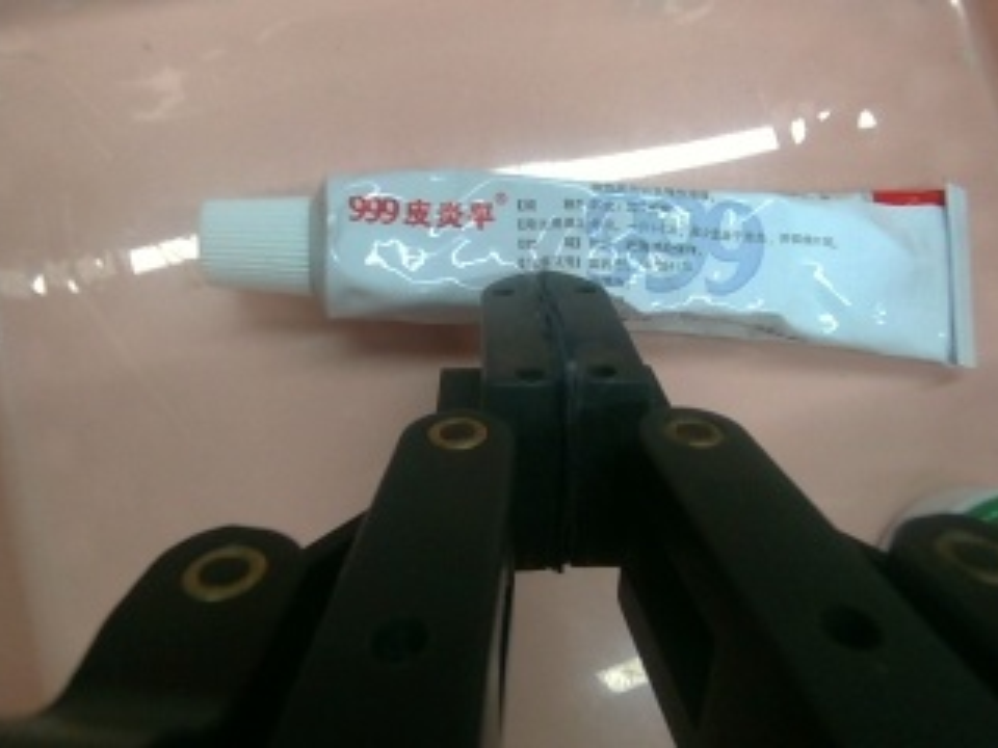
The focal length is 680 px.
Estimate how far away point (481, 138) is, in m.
0.122
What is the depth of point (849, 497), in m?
0.123
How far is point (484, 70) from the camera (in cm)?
12.4
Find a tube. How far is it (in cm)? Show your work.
Location: (712, 263)
Edge pixels: (202, 251), (969, 277)
Span in pixels = √((969 − 202)² + (277 − 251)²) = 767 px
True span ≈ 13.1 cm
Depth = focal length × true span ÷ span in pixels = 680 × 13.1 ÷ 767 = 11.6 cm
